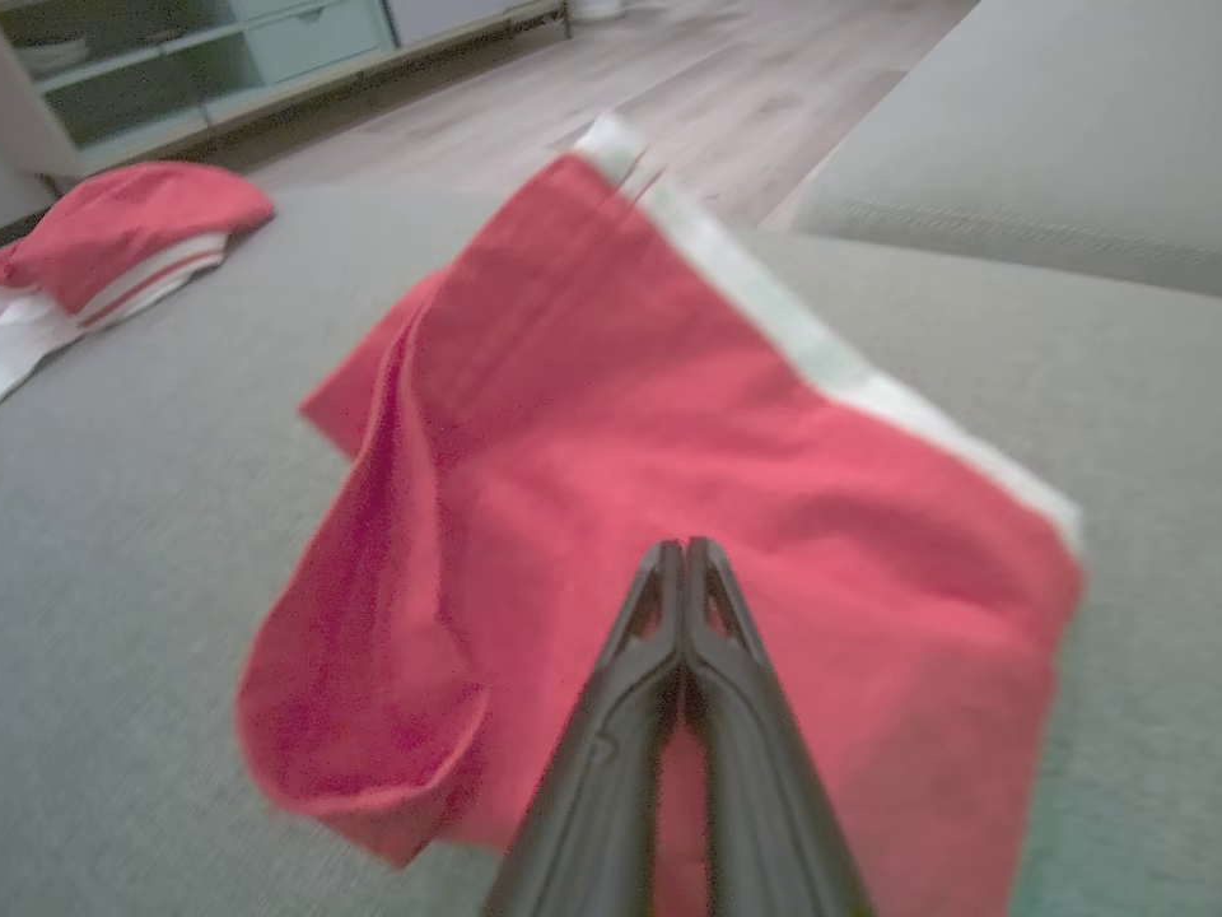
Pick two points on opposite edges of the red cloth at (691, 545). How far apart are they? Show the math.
Real size ≈ 14.7 cm
Edge pixels: (353, 470), (1063, 629)
Size in the image = √((1063 - 353)² + (629 - 470)²) = 728 px
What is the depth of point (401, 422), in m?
0.133
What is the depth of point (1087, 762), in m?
0.137
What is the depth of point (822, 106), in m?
1.699
